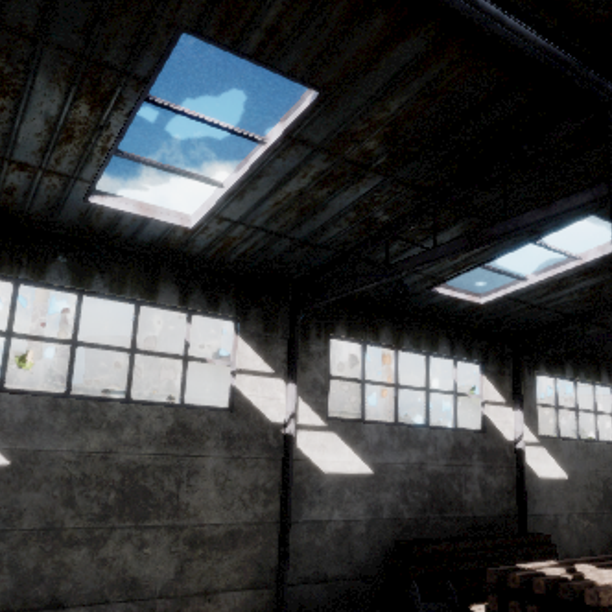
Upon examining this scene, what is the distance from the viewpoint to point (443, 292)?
14.6 m

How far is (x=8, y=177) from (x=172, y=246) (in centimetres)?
324

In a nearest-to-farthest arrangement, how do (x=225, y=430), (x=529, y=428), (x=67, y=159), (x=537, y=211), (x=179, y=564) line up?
(x=537, y=211)
(x=67, y=159)
(x=179, y=564)
(x=225, y=430)
(x=529, y=428)

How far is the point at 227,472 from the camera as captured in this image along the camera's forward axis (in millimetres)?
12293

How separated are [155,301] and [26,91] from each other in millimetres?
5158

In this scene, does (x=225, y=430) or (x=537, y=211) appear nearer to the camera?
(x=537, y=211)

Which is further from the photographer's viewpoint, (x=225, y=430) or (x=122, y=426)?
(x=225, y=430)

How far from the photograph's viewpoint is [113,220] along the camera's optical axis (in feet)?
36.3

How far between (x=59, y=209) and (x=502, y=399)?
13.0 meters

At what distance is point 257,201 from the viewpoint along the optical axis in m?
10.5

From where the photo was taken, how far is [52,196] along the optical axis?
10.3 meters

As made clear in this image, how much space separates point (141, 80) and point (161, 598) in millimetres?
9087

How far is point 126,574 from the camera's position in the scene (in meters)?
10.8

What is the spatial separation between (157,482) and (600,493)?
15116 millimetres

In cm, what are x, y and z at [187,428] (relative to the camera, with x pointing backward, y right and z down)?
(-1202, -242, 254)

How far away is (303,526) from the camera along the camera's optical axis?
13.0 m

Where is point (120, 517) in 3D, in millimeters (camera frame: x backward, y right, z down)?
(-10993, -3460, 3984)

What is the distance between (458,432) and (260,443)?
6184 mm

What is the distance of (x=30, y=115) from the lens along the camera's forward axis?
27.2 ft

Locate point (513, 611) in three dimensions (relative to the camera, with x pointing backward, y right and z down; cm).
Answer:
(-970, 355, 524)

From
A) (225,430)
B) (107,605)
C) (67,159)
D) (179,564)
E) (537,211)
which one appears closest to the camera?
(537,211)

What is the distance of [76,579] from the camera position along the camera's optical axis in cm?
1038
